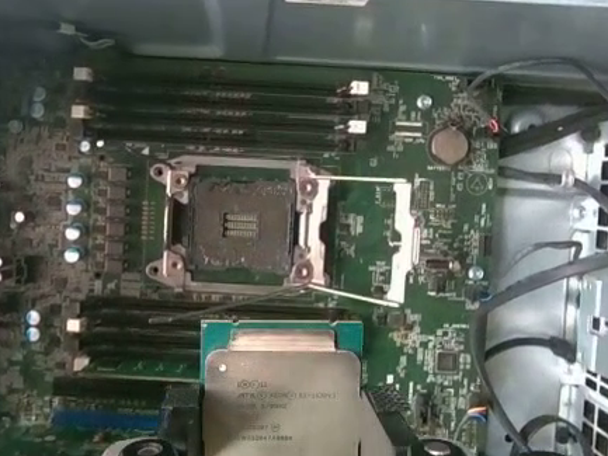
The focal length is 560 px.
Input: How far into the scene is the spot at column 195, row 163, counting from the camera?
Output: 306 millimetres.
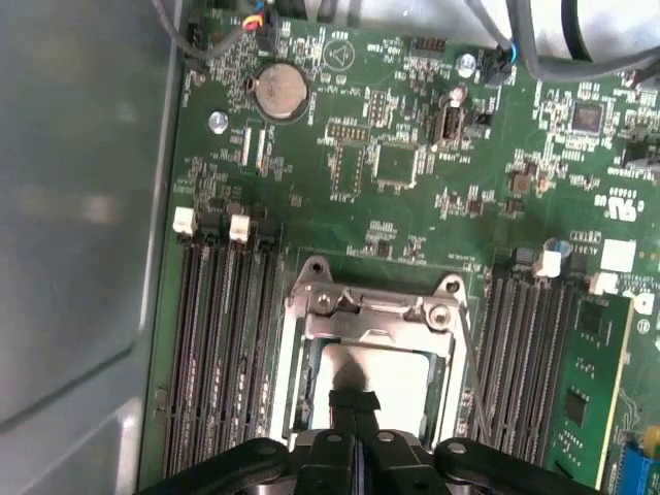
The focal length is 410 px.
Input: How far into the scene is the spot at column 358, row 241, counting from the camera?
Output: 168 millimetres.
